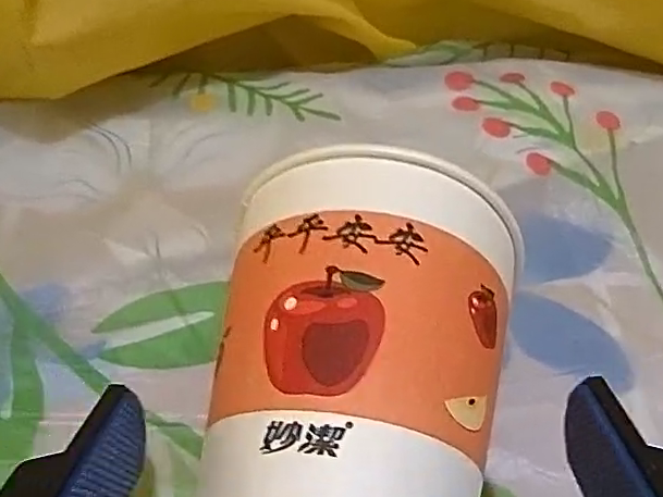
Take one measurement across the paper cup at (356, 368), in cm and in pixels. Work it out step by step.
Real size ≈ 5.4 cm
Endpoints: (221, 345), (495, 393)
Apparent size = √((495 - 221)² + (393 - 345)²) = 278 px
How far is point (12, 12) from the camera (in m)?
0.176
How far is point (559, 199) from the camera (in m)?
0.236
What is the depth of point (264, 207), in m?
0.145
